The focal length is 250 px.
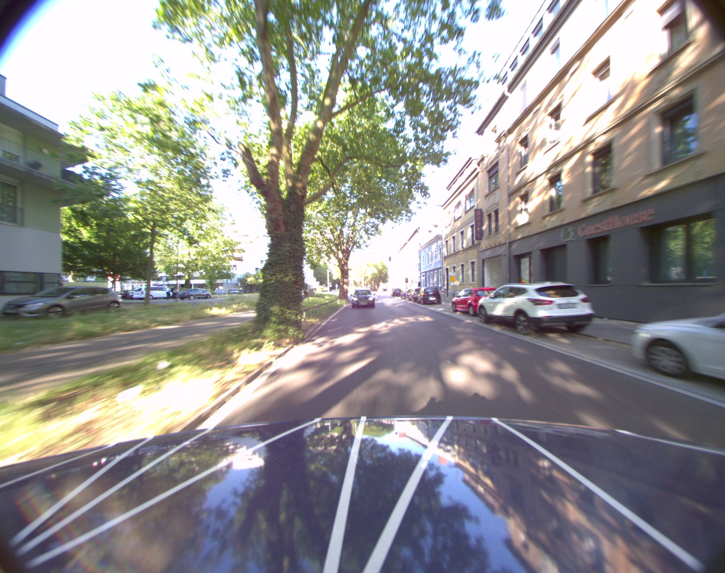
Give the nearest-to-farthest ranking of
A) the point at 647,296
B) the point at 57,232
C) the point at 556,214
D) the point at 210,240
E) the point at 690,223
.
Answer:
the point at 690,223 < the point at 647,296 < the point at 556,214 < the point at 57,232 < the point at 210,240

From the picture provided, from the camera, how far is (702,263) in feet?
25.2

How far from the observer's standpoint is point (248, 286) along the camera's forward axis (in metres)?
79.2

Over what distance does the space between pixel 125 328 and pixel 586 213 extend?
17740 millimetres

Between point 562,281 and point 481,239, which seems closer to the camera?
point 562,281

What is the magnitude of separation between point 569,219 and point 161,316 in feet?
61.7

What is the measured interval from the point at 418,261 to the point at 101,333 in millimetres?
44668

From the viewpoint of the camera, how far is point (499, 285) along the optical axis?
20513 millimetres

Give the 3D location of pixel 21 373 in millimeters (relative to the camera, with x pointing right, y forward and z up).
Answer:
(-5885, 4370, -1445)

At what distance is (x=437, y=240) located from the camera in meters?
34.5

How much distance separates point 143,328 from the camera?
27.3ft

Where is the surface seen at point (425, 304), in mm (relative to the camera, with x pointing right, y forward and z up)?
(5768, 23790, -1407)

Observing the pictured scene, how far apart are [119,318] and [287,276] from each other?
8.08 m

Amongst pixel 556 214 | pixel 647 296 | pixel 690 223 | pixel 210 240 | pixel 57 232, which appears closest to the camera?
pixel 690 223

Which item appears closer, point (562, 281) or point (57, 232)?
point (562, 281)

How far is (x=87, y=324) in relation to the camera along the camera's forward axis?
8096mm

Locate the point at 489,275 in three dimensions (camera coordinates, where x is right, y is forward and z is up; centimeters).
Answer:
(1008, 2048, 110)

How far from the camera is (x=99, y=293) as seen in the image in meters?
13.9

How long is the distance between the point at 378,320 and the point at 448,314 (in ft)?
16.2

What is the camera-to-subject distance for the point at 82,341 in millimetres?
6446

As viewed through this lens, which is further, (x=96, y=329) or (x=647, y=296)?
(x=647, y=296)

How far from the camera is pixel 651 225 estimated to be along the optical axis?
8380 millimetres

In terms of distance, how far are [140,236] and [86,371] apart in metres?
19.7
